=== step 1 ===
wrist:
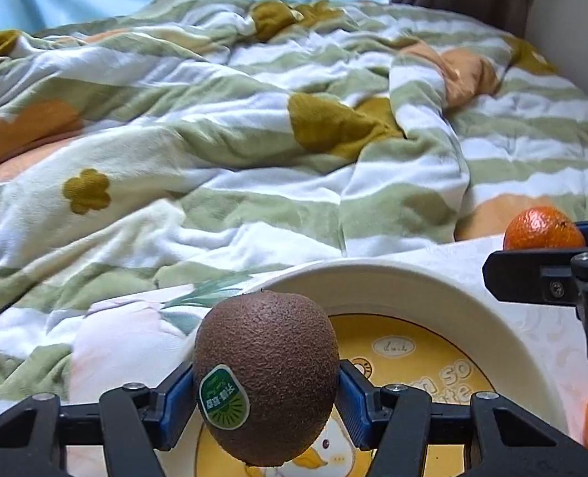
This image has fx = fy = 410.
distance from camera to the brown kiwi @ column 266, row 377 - 112 millimeters.
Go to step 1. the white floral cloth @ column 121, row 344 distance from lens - 209 millimeters.
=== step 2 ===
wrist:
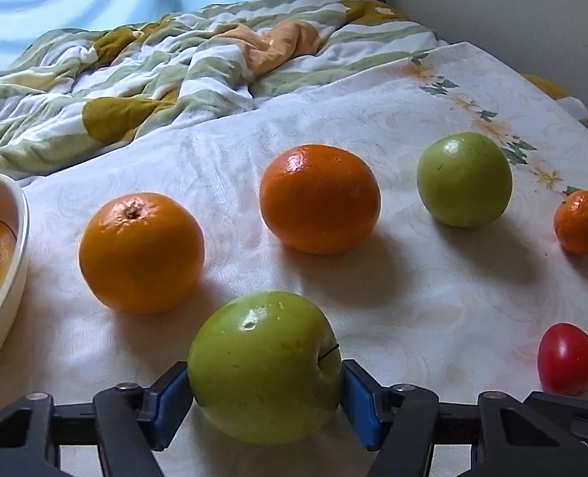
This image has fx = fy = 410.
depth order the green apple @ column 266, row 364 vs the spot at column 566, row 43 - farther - The spot at column 566, row 43.
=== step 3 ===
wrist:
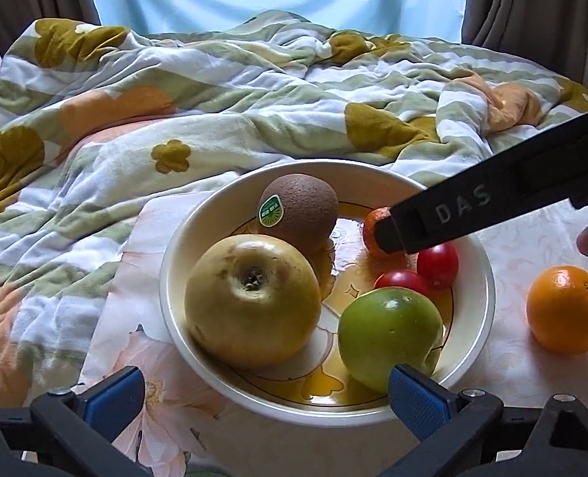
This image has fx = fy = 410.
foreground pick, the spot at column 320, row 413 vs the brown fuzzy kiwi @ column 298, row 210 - The spot at column 320, row 413.
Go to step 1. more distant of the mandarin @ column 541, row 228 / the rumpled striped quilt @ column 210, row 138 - The rumpled striped quilt.
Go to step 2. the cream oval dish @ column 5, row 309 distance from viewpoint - 159 millimeters.
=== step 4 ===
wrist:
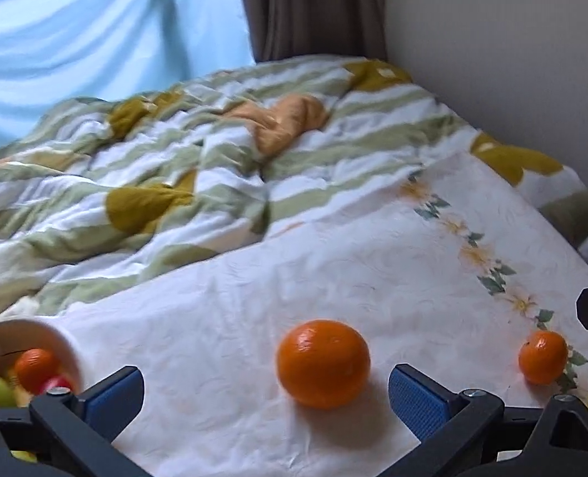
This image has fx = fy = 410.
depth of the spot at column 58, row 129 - 986 millimeters.
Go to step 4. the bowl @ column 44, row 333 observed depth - 272 millimeters.
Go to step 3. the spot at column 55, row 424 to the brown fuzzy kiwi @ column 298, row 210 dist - 198 millimeters.
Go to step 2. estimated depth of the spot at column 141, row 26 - 1010 millimeters.
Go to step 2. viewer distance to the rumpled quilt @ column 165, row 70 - 748 millimeters.
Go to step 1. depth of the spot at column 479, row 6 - 1128 millimeters.
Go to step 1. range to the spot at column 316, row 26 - 845 millimeters.
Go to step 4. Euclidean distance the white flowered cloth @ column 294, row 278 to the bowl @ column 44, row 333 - 205 millimeters.
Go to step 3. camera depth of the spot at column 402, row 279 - 231 millimeters.
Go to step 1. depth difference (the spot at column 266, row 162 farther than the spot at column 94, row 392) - 386 millimeters.
